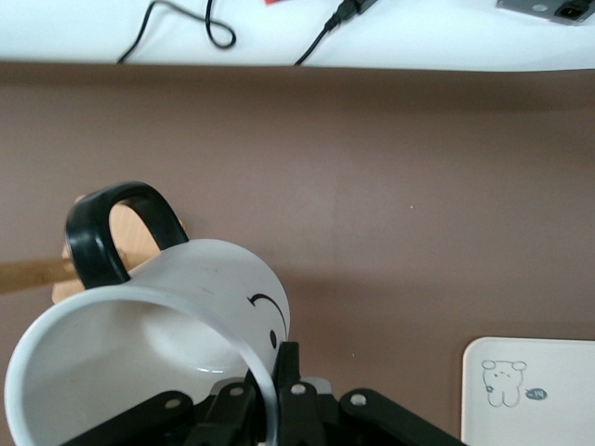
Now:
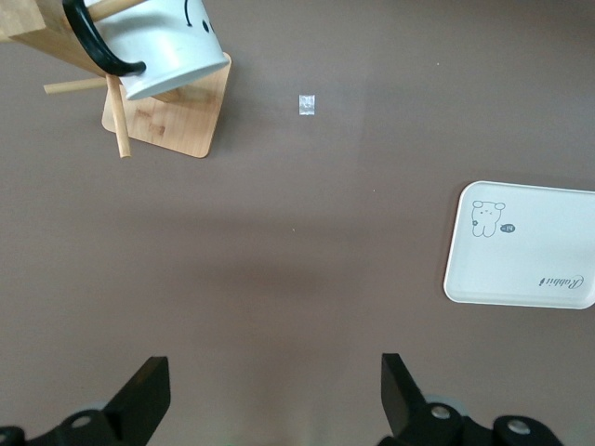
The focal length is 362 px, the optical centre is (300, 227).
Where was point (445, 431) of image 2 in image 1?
on the gripper
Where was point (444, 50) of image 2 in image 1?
[417, 192]
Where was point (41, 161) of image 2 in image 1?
out of view
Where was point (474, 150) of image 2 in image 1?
[472, 298]
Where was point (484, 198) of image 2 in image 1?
[496, 357]
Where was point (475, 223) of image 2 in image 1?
[490, 389]
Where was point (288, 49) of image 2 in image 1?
[242, 207]
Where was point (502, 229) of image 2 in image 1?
[529, 395]
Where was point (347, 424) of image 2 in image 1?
out of view
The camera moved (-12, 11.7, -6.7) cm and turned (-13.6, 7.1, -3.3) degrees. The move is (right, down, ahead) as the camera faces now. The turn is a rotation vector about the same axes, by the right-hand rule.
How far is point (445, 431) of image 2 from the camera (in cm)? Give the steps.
Match in image 1: it moves with the camera, so can't triangulate
Estimated depth ≈ 9.6 cm
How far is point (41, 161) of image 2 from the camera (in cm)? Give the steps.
Match in image 1: out of view, so can't triangulate
Estimated depth ≈ 54.7 cm
